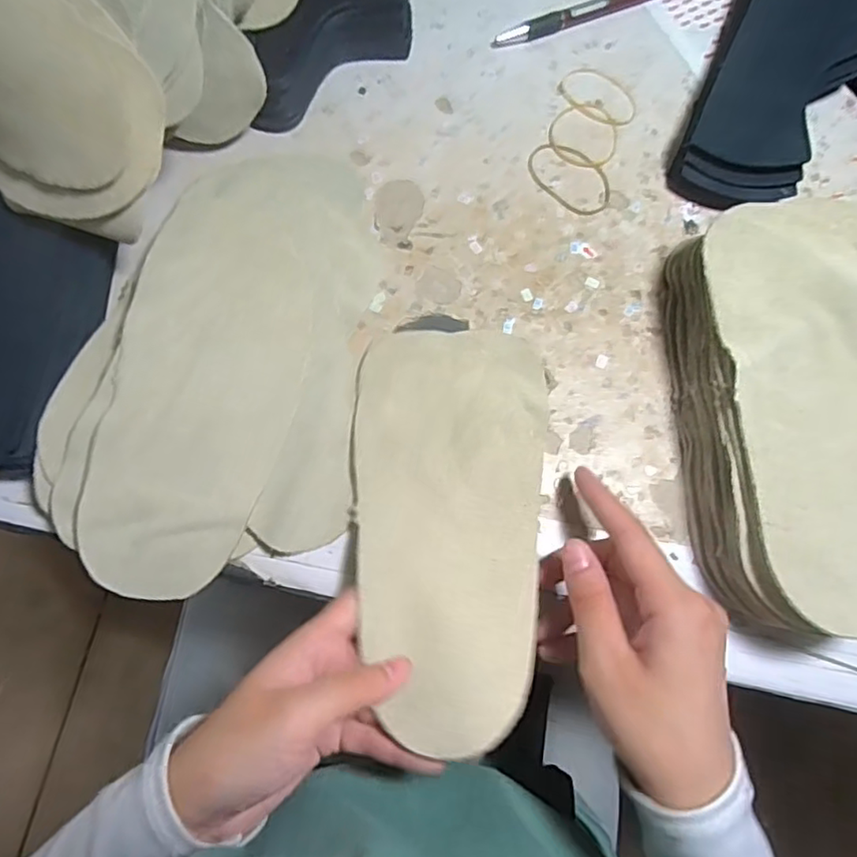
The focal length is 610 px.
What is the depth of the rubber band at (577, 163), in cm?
36.9
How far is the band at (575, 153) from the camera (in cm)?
37.8
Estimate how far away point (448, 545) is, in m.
0.292
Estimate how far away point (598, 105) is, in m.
0.383
